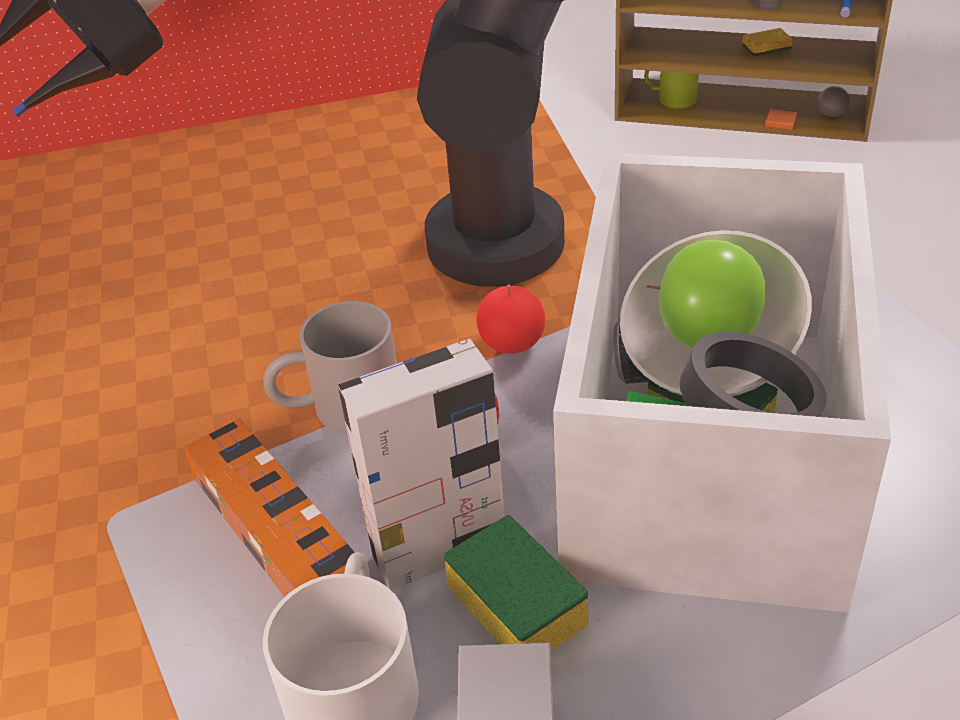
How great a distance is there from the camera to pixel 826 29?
285.6 centimetres

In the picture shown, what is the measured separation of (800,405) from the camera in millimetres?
780

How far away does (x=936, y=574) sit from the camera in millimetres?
806

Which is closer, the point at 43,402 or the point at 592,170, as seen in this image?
the point at 43,402

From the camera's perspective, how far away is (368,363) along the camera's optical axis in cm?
90.4

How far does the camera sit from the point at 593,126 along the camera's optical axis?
8.481 feet

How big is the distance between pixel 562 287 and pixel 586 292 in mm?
282

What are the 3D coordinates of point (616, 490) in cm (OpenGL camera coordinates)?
(8.9, -8.5, -74.9)

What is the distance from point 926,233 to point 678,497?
1671mm

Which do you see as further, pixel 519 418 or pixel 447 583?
pixel 519 418

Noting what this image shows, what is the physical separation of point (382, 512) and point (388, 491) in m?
0.019

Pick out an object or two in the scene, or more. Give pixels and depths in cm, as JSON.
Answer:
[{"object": "sponge", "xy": [516, 586], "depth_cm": 77.6}]

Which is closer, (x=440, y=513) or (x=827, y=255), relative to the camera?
(x=440, y=513)

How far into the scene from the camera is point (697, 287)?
0.810 meters

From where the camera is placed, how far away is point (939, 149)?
2422 millimetres

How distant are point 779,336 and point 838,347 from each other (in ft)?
0.140

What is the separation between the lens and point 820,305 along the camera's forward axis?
972 millimetres

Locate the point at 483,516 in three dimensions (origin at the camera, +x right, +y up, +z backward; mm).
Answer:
(2, -112, -821)
